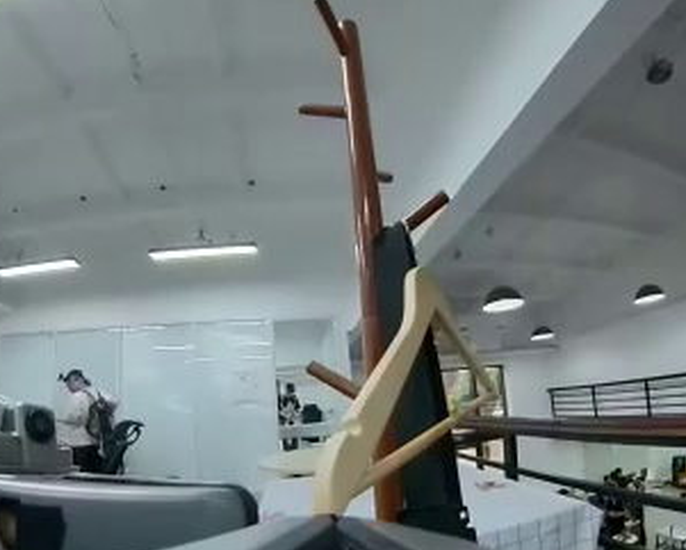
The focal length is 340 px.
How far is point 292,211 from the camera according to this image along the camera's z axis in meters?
4.580

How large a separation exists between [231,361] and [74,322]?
8.450 feet

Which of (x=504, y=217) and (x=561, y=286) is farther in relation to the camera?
(x=561, y=286)

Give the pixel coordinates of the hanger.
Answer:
(377, 395)

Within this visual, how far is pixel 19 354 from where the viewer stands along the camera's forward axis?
4018 millimetres

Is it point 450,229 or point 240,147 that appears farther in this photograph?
point 240,147

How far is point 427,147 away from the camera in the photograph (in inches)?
89.91

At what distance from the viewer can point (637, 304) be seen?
16.002ft

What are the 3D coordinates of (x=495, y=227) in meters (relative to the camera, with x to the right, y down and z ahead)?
(2.052, -0.695, 4.544)

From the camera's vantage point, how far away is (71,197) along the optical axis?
12.134 feet

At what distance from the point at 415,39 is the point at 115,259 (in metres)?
4.893

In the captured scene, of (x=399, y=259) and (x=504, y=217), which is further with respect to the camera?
(x=504, y=217)

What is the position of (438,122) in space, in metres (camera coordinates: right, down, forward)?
(0.588, -0.964, 2.112)

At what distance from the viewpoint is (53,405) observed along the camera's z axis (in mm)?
3816

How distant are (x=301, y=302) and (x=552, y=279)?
14.267 feet

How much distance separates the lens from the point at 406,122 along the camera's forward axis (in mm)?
2672

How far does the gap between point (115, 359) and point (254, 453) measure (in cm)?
242.0

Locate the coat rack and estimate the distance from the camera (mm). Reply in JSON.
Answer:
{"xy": [363, 188], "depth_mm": 415}

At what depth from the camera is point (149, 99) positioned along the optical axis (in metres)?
2.782
